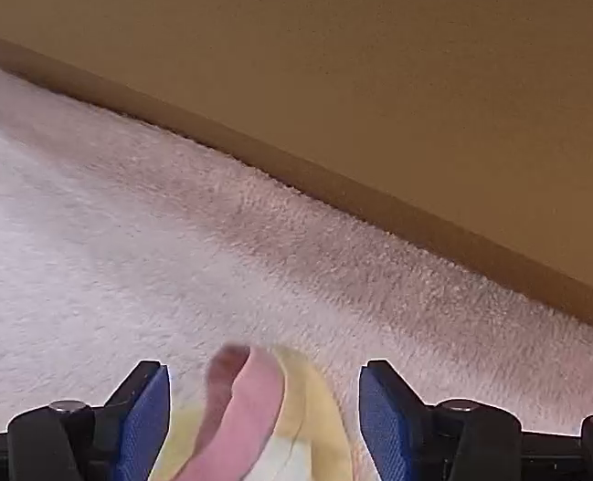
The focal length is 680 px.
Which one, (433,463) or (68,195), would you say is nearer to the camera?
(433,463)

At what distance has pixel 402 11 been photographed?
162 millimetres

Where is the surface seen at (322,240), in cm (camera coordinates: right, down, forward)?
(1.0, 0.0, 25.3)

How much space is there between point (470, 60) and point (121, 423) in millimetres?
121

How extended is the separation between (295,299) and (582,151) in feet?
0.38

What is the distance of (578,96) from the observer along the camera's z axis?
153 mm

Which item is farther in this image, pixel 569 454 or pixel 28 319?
pixel 28 319

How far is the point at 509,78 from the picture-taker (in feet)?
0.53

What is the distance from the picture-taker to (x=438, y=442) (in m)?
0.10

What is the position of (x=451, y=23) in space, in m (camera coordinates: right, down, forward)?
(0.038, -0.053, 0.156)

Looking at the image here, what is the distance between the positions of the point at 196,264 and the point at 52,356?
0.06 metres

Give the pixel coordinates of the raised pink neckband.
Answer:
(224, 463)

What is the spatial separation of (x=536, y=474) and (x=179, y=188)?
20.2 cm

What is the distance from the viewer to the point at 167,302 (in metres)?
0.24

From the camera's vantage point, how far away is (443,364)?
0.23 meters

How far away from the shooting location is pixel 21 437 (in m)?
0.08

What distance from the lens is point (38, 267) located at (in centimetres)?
25.3
